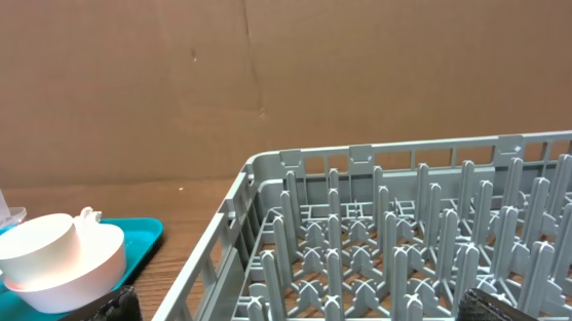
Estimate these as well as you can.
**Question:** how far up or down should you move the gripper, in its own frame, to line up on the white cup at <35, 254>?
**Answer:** 12.5 cm down

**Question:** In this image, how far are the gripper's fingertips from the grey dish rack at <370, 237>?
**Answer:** 34.2 cm

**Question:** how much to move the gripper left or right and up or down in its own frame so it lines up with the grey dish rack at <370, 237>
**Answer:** 9.0 cm to the right, 16.7 cm down

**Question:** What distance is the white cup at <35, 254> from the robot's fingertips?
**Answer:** 34.1 cm

